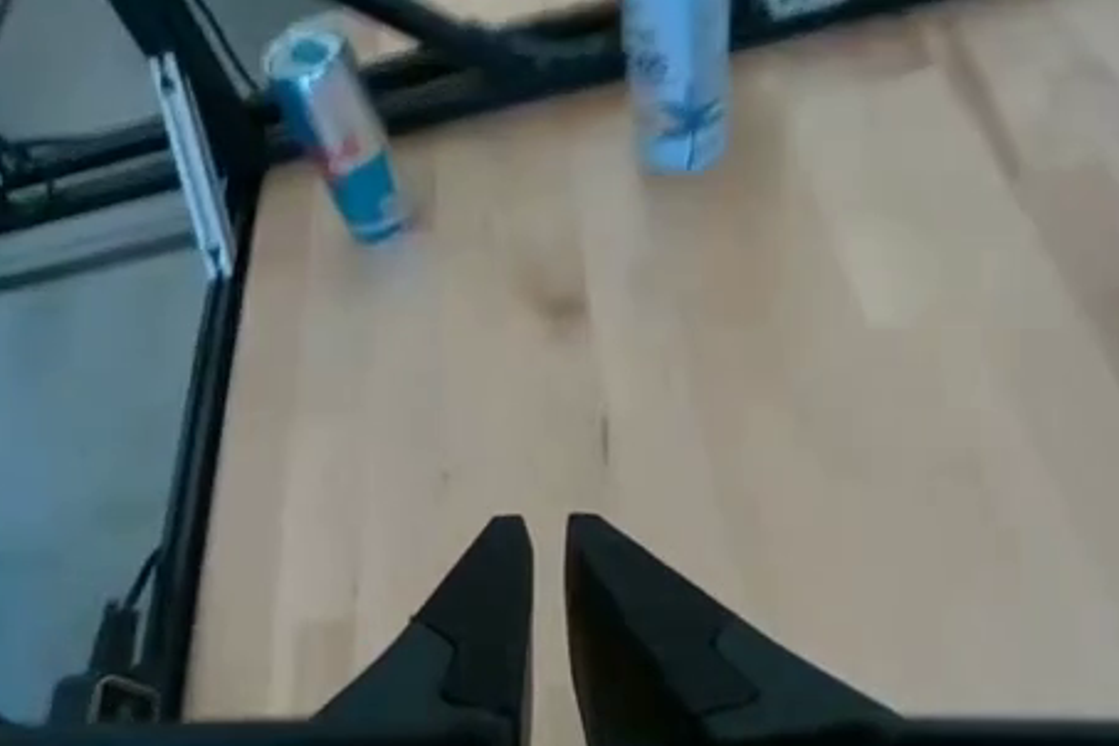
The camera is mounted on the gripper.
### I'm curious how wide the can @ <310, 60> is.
Approx. 47 mm.

